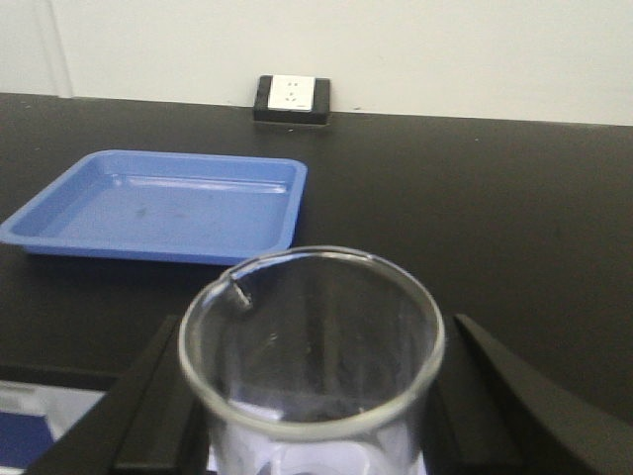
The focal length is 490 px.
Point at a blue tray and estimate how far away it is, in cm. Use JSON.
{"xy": [124, 203], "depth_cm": 66.2}
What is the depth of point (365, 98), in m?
1.019
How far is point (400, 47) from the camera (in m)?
0.961
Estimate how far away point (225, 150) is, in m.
0.830
